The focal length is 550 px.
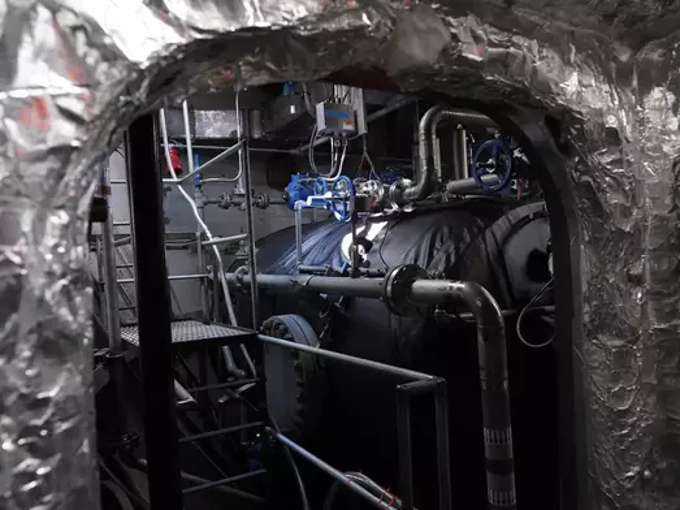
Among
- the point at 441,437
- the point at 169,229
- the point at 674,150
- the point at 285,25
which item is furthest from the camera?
the point at 169,229

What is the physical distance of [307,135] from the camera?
14.2 feet

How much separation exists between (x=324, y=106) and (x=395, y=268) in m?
1.17

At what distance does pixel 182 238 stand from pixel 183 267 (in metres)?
0.22

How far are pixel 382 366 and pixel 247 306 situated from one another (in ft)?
7.04

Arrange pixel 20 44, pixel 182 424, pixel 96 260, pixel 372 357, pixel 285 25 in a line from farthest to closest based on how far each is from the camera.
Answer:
pixel 96 260 → pixel 182 424 → pixel 372 357 → pixel 285 25 → pixel 20 44

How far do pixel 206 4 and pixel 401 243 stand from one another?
175 cm

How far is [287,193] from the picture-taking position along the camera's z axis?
4.02 metres

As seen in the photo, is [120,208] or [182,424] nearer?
[182,424]

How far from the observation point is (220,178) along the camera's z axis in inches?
165

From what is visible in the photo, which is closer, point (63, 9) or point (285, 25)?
point (63, 9)

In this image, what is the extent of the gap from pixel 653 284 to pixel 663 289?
0.08 feet

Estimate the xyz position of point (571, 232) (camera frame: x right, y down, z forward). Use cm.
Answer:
(49, -5, 116)

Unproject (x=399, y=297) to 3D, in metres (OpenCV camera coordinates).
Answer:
(0.21, 0.15, 1.95)

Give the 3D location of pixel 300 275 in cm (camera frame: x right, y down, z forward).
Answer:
(-20, 10, 280)

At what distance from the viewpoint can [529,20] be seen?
101cm

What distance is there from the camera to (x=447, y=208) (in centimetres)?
241

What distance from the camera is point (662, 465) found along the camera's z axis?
3.70ft

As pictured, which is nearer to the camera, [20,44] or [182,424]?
[20,44]

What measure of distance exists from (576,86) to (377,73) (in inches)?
16.3

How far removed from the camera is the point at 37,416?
61 cm

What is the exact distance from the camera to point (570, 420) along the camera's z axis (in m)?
1.16

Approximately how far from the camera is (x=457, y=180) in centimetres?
275
